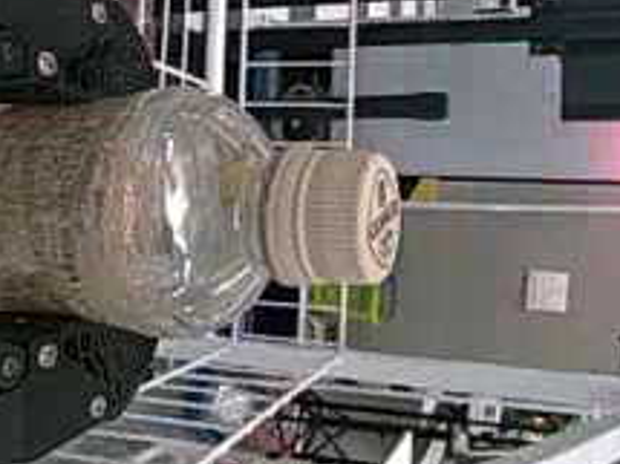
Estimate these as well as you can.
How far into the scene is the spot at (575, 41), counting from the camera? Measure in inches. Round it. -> Approx. 47 in
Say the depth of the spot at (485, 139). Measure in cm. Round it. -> Approx. 202 cm
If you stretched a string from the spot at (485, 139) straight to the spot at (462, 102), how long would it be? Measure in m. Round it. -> Approx. 0.15 m
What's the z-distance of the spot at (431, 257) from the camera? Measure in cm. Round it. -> Approx. 204 cm
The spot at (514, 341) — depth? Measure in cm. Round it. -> Approx. 193 cm
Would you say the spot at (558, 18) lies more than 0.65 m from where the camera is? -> Yes
